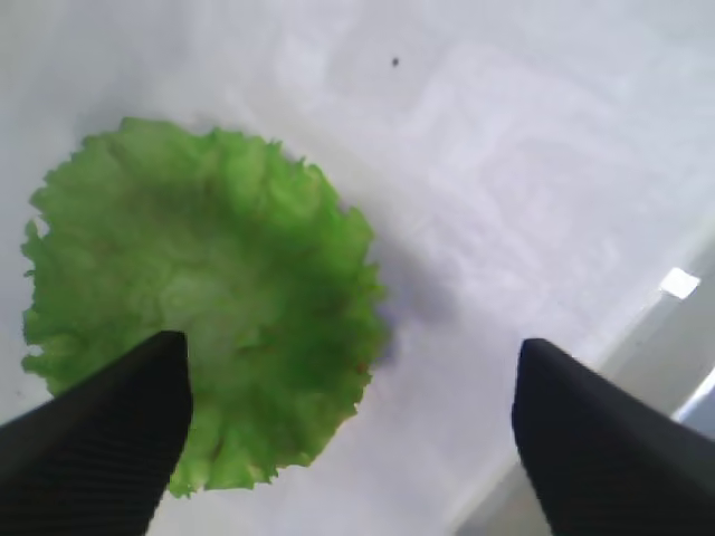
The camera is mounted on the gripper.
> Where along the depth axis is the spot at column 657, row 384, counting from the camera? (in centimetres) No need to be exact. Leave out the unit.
17
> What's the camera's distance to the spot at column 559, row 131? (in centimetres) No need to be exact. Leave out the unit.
16
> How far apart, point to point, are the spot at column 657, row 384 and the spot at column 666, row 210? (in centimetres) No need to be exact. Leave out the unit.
6
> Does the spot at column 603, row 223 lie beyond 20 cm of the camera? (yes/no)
No
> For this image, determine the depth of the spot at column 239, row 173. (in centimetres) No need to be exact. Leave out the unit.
16
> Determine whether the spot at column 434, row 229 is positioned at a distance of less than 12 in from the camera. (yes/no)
Yes
